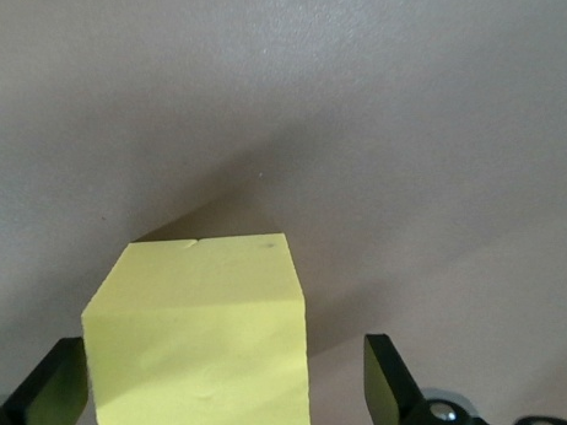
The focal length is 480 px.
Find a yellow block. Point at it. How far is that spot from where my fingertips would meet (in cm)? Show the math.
Where the fingertips would meet: pixel (225, 344), depth ~ 16.4 cm
Yellow block: pixel (195, 323), depth ~ 12.6 cm
Ahead = object depth - fingertip depth = 12.6 - 16.4 = -3.8 cm
Right of the fingertips ~ -0.6 cm
Down from the fingertips ~ -1.9 cm
Total distance = sqrt(ahead**2 + right**2 + down**2) = sqrt((-3.8)**2 + (-0.6)**2 + (-1.9)**2) = 4.3 cm
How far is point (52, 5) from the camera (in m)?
0.170
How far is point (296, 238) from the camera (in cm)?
18.9
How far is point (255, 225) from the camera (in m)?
0.187
